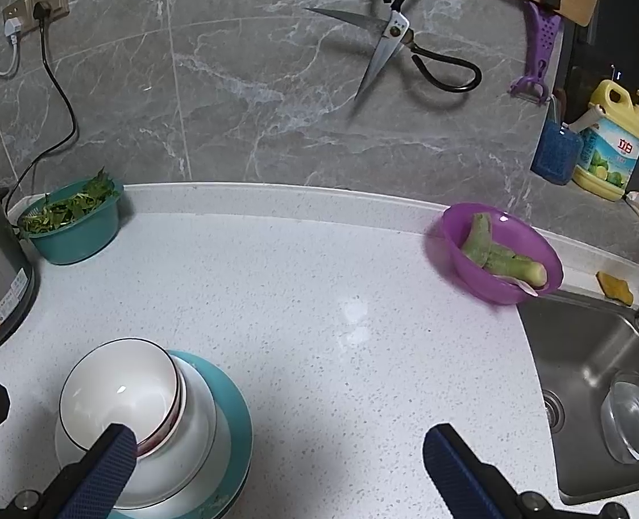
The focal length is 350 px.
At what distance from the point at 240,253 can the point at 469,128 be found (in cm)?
42.0

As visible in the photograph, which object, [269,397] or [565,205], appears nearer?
[269,397]

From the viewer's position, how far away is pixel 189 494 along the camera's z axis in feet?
0.72

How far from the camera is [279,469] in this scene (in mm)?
287

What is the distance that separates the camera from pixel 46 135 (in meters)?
0.51

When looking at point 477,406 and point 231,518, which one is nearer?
point 231,518

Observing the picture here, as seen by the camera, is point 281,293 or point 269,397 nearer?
point 269,397

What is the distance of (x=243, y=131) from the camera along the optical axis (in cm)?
53.0

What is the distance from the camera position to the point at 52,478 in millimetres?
231

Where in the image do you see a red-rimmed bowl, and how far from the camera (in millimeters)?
[160,434], 212 millimeters

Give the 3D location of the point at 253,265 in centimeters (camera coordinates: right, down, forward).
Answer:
(-9.9, 0.8, 51.7)

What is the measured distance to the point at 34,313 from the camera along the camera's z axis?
409 mm

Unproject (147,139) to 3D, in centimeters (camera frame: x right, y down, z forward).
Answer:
(-29.1, -22.5, 53.7)

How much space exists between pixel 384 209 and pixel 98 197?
50.5 centimetres

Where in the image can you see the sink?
(619, 399)

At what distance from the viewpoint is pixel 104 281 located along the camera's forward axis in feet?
1.55

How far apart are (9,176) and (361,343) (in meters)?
0.82

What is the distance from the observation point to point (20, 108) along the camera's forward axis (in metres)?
0.46

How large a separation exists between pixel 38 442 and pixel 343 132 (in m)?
0.60
